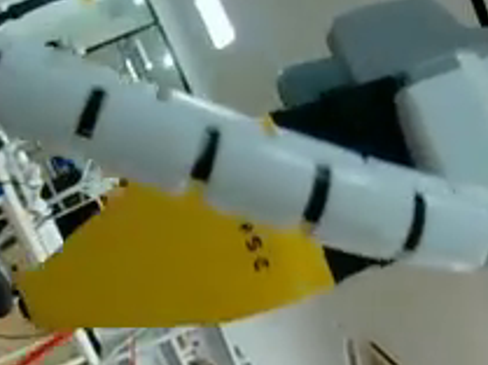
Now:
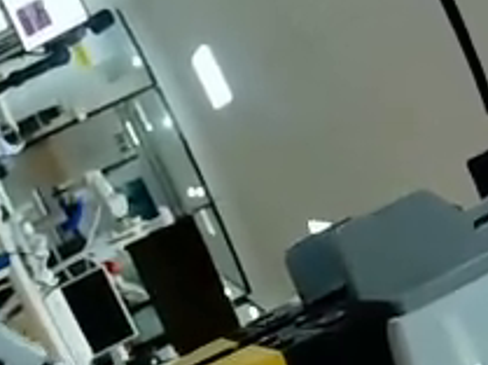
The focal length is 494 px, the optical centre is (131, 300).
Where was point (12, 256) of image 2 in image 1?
[6, 185]
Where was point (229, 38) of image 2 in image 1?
out of view
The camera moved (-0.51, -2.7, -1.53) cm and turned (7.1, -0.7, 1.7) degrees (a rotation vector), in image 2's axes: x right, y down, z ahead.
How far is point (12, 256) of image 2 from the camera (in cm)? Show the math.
Same point in image 1: (6, 185)
Lens distortion: too large to triangulate
Depth by eye ≈ 182.5 cm
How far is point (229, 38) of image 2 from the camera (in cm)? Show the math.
Same point in image 1: out of view, so can't triangulate
Depth by eye ≈ 357.0 cm
